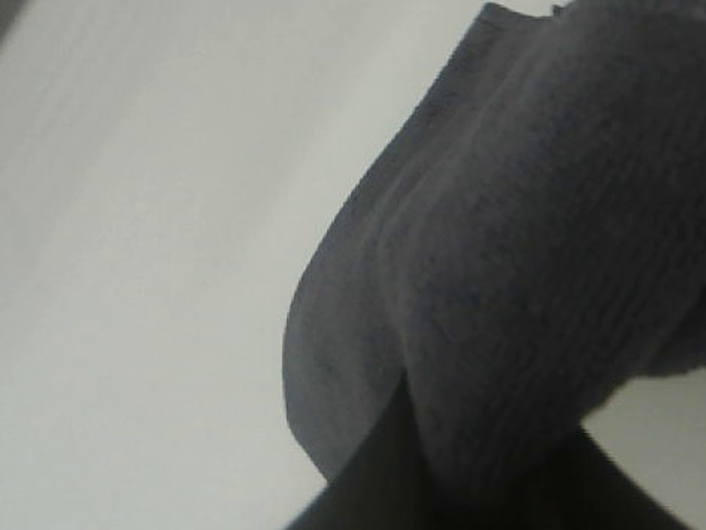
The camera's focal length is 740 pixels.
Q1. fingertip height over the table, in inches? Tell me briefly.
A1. I'd estimate 9.0 inches.

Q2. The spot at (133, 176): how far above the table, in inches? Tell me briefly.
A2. It's 0.0 inches up.

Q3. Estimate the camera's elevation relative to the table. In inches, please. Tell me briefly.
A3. The camera is at 13.8 inches.

